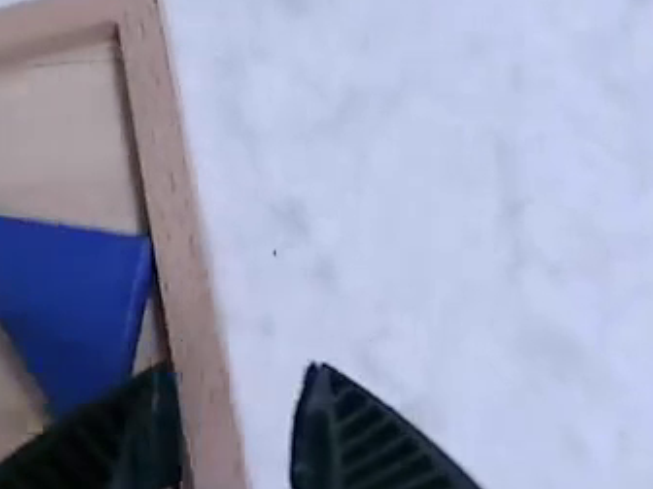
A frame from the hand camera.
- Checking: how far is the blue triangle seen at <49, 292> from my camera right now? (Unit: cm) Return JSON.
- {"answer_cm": 17.2}
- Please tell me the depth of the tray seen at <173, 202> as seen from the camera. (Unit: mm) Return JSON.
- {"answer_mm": 174}
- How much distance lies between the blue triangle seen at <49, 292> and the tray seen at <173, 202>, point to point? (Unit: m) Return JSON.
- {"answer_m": 0.031}
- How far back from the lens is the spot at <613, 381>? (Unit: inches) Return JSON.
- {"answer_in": 6.8}
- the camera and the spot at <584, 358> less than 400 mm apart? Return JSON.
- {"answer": true}
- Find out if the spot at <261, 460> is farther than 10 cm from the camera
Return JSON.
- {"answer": true}
